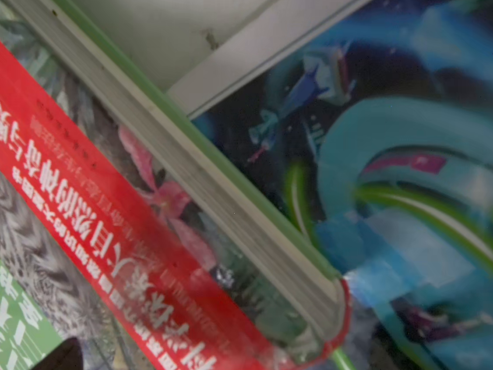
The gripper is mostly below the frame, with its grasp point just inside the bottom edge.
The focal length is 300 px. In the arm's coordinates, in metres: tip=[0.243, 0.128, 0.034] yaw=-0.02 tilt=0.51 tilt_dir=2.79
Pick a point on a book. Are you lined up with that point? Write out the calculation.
Book: pixel (186, 322)
Going straight down, the gripper lands at: (222, 354)
Error right in the image ≈ -0.012 m
Error up in the image ≈ 0.009 m
Image right, in the arm's axes = (cos(yaw), sin(yaw)) = (cos(-0.02), sin(-0.02)) = (1.000, -0.020)
Image up, in the arm's axes = (-sin(yaw), cos(yaw)) = (0.020, 1.000)
Move = error right × image right + error up × image up = -0.012 × (1.000, -0.020) + 0.009 × (0.020, 1.000) = (-0.012, 0.009) m
Target = tip + move = (0.243, 0.128) + (-0.012, 0.009) = (0.231, 0.137) m
Length of the move = √((-0.012)² + 0.009²) = 0.015 m
Lined up (within 0.02 m)? 0.015 < 0.02, so yes
